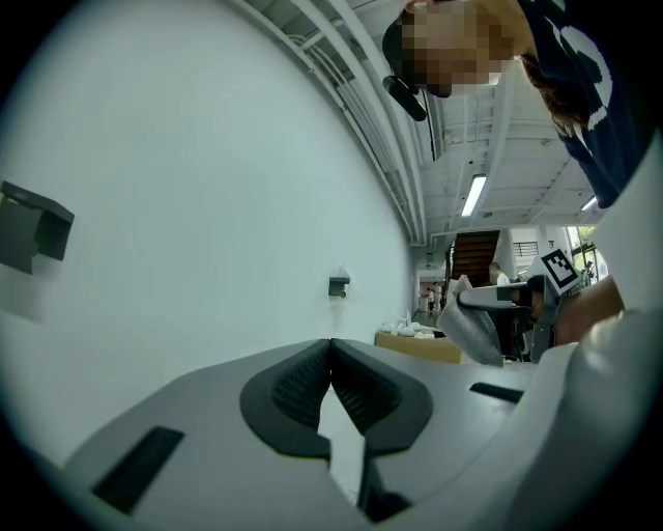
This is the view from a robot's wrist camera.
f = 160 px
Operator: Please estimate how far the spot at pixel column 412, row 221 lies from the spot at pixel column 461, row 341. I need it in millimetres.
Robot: 3456 millimetres
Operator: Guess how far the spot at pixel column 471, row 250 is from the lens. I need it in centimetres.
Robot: 369.3 centimetres
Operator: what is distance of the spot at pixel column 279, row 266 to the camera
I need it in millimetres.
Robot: 618 millimetres
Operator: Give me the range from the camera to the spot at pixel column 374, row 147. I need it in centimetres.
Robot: 158.0 centimetres
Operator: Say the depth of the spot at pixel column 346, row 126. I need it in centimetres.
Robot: 127.2 centimetres
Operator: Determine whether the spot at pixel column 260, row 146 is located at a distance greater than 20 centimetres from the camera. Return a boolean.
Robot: true
